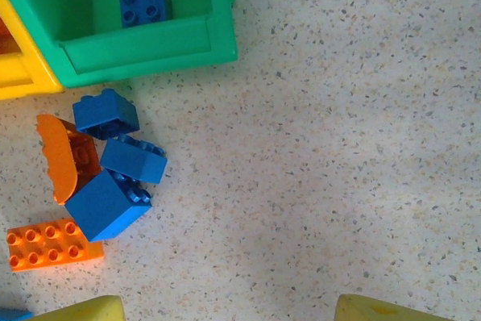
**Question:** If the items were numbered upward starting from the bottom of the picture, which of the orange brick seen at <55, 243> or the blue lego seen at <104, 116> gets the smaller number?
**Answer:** The orange brick.

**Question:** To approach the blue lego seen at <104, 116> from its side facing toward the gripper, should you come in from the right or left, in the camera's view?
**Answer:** Right.

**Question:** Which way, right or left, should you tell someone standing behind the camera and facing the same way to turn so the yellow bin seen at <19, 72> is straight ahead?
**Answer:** Left.

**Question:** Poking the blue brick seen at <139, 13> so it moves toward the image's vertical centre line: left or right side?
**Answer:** Left.

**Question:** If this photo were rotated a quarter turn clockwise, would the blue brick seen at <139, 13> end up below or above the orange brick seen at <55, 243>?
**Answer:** Below.

